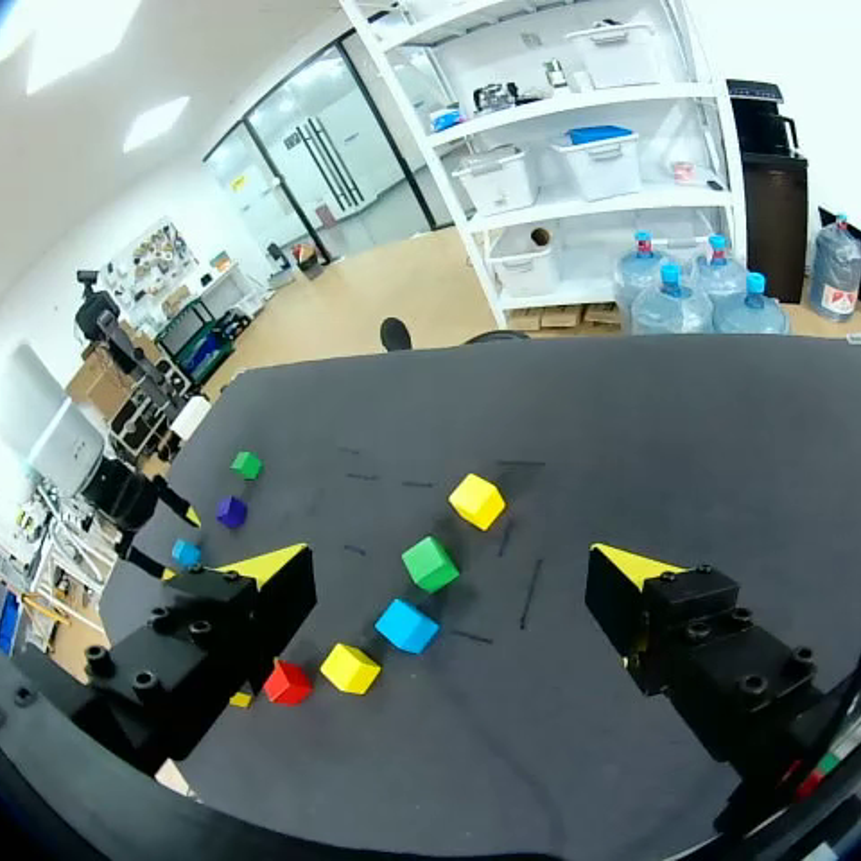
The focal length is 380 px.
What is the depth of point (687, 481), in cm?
26.6
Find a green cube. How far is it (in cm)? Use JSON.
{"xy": [429, 565], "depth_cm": 27.4}
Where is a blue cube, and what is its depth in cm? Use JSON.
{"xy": [406, 626], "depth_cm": 24.4}
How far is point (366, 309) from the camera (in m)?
2.73
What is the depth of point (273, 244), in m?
3.99
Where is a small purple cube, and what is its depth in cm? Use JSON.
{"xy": [230, 512], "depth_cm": 42.0}
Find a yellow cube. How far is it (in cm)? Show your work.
Location: (478, 501)
Edges: (460, 486), (496, 515)
Size in pixels = √((496 - 460)² + (515 - 486)²) = 46 px
True size ≈ 3.9 cm
Depth = focal length · true size / size in pixels = 380 · 3.9 / 46 = 32.2 cm
